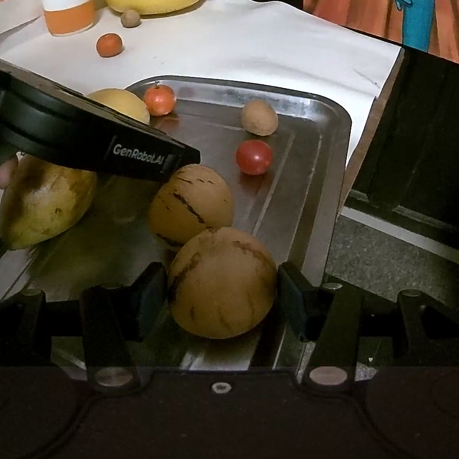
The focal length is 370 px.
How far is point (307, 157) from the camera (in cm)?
26.1
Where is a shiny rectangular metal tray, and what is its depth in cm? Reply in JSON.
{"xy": [289, 206], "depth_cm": 22.6}
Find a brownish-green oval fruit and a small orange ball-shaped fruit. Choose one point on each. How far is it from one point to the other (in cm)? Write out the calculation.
Brownish-green oval fruit: pixel (224, 273), depth ≈ 12.8 cm
Small orange ball-shaped fruit: pixel (109, 45), depth ≈ 40.4 cm
Offset across the image ≈ 23.9 cm
Depth offset = 40.4 − 12.8 = 27.6 cm
Distance = √(offset across the image² + depth offset²) = √(23.9² + 27.6²) = 36.5 cm
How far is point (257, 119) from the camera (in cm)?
27.2
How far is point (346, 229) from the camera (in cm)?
102.5
